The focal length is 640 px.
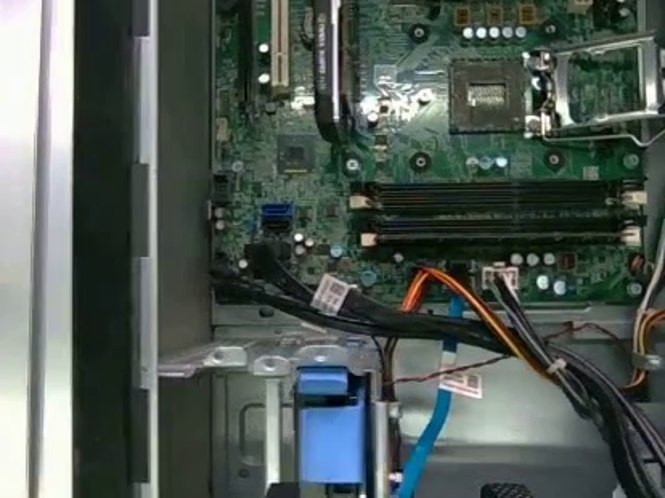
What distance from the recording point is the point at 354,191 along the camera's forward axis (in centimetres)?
35.1

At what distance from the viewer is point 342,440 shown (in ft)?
0.73

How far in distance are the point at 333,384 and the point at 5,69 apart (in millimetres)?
328

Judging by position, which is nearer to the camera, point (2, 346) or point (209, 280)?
point (209, 280)

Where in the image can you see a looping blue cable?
[423, 452]

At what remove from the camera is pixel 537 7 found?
36.7 cm

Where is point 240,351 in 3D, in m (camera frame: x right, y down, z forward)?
(-0.033, 0.036, 0.226)

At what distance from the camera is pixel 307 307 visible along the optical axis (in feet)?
1.01

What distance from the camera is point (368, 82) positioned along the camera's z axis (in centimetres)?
37.3

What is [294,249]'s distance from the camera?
1.184 feet

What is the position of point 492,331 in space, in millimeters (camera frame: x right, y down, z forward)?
(79, 41, 311)

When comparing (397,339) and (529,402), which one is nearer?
(397,339)

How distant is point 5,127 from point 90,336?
0.845 ft

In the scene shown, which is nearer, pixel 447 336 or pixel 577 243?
pixel 447 336

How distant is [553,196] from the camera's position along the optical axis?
0.35 meters

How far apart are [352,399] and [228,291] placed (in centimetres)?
15.1

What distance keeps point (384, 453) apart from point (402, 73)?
0.23m

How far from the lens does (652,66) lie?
1.105 feet
